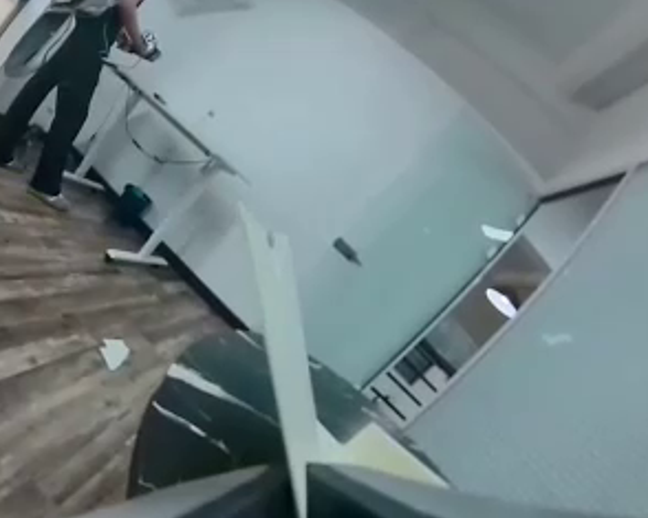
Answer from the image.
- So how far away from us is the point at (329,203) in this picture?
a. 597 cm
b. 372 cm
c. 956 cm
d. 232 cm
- d.
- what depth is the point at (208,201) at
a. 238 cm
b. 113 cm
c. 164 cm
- a.
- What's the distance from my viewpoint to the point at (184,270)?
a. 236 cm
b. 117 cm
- a.
